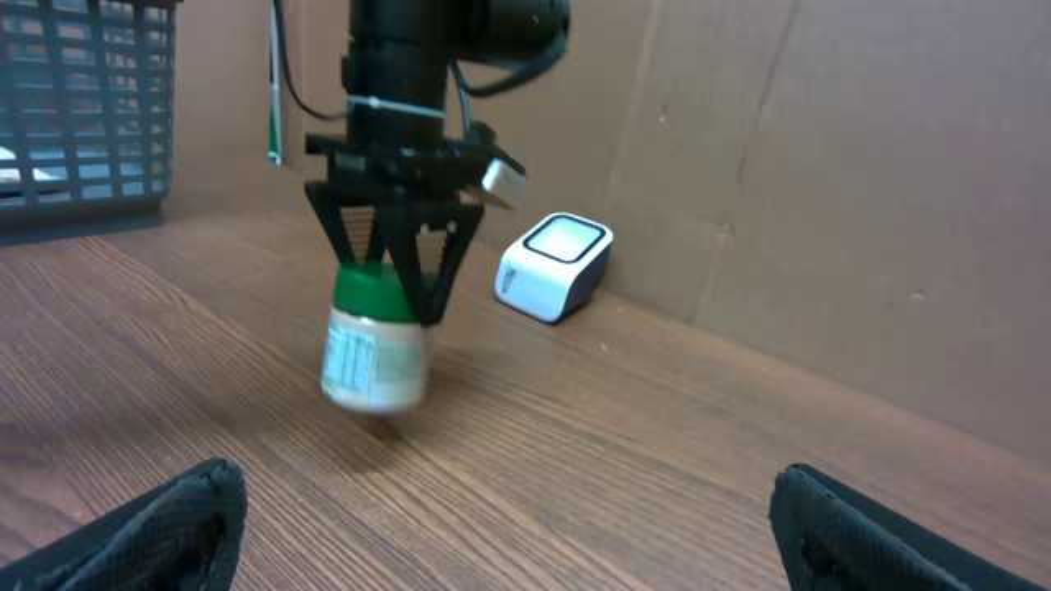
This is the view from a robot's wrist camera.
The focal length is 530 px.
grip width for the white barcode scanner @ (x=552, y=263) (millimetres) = 108
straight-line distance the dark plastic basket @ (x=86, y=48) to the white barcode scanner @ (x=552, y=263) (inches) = 20
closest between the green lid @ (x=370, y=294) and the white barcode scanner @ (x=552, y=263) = green lid
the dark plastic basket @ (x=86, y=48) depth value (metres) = 0.51
